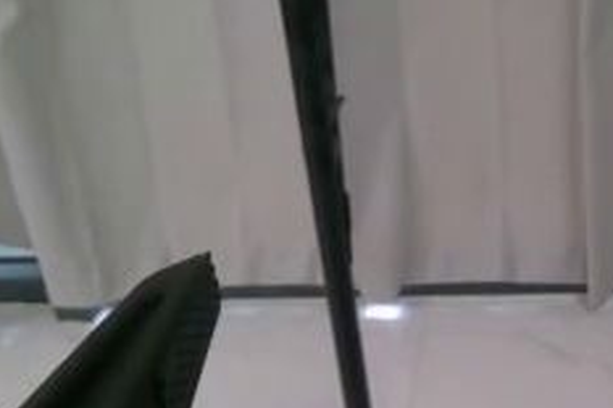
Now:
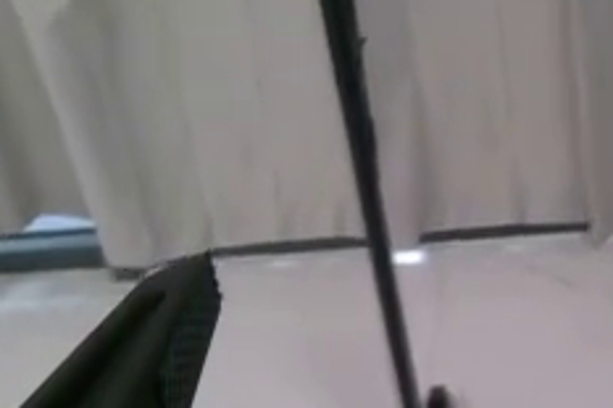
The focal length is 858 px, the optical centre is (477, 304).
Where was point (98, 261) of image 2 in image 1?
[41, 297]
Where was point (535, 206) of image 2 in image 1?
[527, 263]
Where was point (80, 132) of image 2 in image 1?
[24, 159]
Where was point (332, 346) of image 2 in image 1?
out of view
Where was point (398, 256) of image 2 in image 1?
[370, 310]
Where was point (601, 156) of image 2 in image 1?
[602, 215]
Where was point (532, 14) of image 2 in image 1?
[536, 56]
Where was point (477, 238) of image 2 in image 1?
[462, 295]
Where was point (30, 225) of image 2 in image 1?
out of view
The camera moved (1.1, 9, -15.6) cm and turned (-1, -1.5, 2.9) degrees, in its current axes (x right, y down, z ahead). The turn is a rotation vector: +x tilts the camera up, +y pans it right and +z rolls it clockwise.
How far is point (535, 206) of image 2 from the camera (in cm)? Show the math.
Match in image 1: (527, 263)
Lens distortion: small
Corrected for the turn = (527, 263) rotated by (1, 1.5, -2.9) degrees = (547, 245)
Disparity in y = 245 − 206 = 39 px
Pixels from centre = 245 − 304 = -59 px
Depth = (focal length × move down − pixels from centre × move ahead) ÷ disparity = (858 × 9 − (-59) × (-15.6)) ÷ 39 = (7722 − 920.4) ÷ 39 = 6801.6 ÷ 39 = 174.4 cm
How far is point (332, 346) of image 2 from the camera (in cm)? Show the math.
Match in image 1: out of view, so can't triangulate
Estimated depth ≈ 146.1 cm
